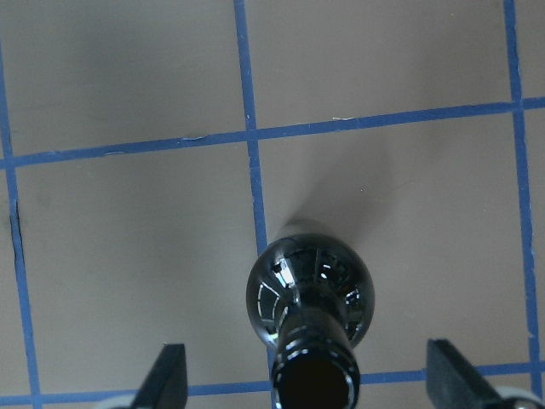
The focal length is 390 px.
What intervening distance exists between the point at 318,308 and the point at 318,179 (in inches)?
7.93

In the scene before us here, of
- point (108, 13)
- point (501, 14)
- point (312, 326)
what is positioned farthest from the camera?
point (108, 13)

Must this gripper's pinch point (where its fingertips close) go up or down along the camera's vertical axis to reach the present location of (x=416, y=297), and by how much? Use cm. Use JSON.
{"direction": "down", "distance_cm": 2.9}

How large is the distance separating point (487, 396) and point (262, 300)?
0.124m

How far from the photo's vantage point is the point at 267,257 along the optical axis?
221mm

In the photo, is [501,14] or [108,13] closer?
[501,14]

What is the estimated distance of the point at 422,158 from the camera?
358mm

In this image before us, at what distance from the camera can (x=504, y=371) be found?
36.1 centimetres

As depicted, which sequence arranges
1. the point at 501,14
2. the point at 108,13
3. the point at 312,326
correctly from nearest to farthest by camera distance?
the point at 312,326 → the point at 501,14 → the point at 108,13

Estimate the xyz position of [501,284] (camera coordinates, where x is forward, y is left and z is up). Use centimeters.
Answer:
(35.8, -20.4, -7.5)

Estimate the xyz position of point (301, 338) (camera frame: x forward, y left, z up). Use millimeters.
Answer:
(147, -9, -51)

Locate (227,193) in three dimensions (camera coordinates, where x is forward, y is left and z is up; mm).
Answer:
(371, 47, 8)

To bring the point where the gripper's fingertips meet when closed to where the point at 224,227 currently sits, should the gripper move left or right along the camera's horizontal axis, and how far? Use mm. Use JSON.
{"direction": "left", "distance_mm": 61}

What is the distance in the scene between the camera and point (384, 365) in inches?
14.47

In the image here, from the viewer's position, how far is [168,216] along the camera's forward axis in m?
0.376

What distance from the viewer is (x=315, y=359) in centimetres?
14.0

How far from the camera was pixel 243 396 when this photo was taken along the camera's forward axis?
0.377 m

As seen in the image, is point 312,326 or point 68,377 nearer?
point 312,326

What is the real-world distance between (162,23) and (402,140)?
0.249 meters

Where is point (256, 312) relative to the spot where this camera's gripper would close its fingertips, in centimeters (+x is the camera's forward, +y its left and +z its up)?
(5.9, 2.2, -0.1)

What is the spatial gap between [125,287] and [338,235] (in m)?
0.211

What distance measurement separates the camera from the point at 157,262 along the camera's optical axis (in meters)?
0.378

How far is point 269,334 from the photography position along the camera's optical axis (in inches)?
8.48

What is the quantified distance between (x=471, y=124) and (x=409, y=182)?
0.248 ft

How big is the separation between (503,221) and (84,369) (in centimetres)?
42.3

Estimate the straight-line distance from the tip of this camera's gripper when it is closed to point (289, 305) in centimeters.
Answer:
3.2

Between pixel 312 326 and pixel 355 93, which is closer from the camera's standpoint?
pixel 312 326
